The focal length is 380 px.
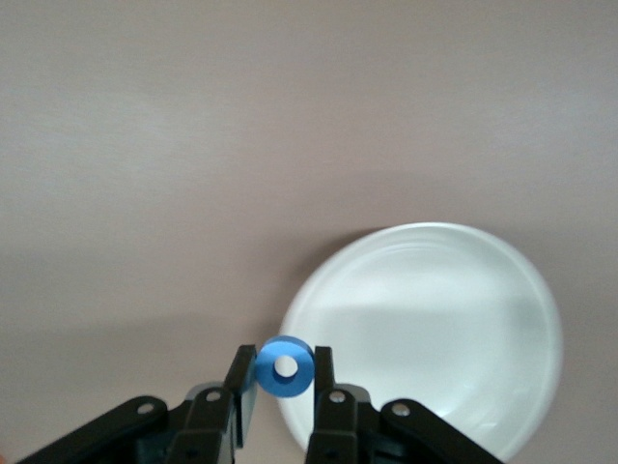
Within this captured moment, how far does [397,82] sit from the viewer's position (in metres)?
0.258

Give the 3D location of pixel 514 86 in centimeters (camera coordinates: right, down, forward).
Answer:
(14.5, -10.5, 26.4)

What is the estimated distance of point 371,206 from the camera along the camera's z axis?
267 mm

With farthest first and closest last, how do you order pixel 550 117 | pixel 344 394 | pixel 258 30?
1. pixel 550 117
2. pixel 258 30
3. pixel 344 394

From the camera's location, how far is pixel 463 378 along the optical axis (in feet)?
0.929

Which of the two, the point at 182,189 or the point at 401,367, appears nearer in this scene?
the point at 182,189

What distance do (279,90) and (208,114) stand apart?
0.051 m

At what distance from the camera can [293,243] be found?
0.266 metres

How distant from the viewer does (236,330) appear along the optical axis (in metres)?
0.271

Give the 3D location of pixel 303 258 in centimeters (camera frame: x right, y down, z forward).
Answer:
(-0.6, 1.8, 26.8)

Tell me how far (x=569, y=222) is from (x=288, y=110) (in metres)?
0.225

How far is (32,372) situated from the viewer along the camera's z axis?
0.866 feet

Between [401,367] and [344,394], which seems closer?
[344,394]

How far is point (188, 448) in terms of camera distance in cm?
8.9

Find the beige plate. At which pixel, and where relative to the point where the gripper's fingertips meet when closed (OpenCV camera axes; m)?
[435, 319], offset (0.102, 0.004, 0.111)

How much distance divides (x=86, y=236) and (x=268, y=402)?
0.581 ft

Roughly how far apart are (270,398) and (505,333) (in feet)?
0.596

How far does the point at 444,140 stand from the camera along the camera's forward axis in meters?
0.265
